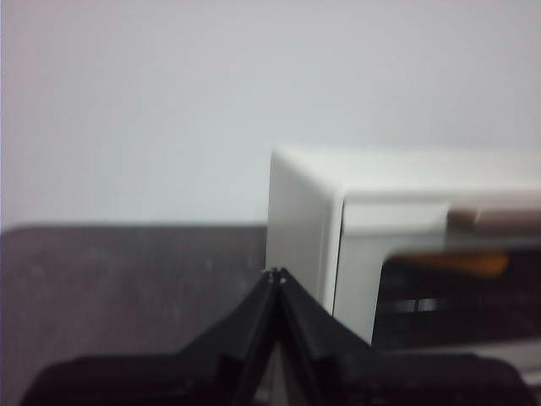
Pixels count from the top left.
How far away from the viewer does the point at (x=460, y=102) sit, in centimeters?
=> 76.7
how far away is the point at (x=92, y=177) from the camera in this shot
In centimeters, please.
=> 70.8
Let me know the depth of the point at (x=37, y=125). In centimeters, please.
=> 67.1
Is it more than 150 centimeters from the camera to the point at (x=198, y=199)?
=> No
